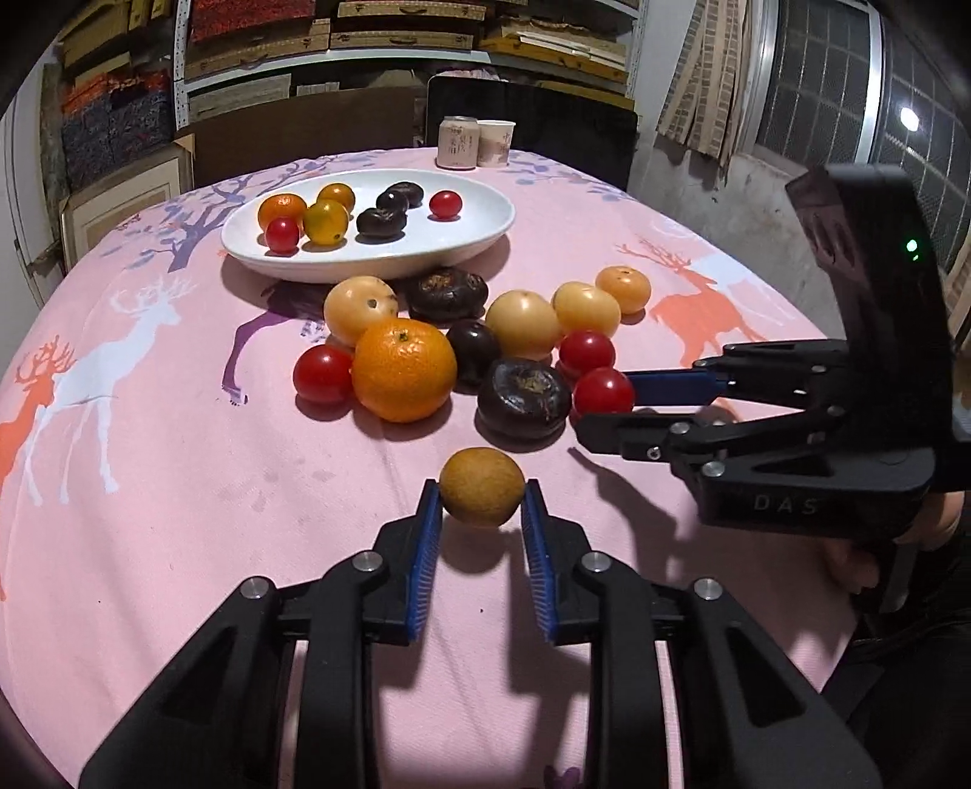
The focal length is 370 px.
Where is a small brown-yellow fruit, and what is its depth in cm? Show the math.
Location: (482, 485)
Opposite edges: (439, 485), (524, 489)
Size in pixels = sqrt((524 - 439)^2 + (489 - 485)^2) = 85 px
True size: about 2.6 cm
Distance = focal length * true size / size in pixels = 370 * 2.6 / 85 = 11.3 cm
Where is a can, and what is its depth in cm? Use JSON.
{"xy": [459, 142], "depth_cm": 48.4}
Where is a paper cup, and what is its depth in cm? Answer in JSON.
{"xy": [495, 142], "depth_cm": 51.4}
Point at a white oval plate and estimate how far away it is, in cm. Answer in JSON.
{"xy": [377, 267], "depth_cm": 20.9}
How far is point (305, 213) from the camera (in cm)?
24.7
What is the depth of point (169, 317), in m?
0.20
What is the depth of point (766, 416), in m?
0.20
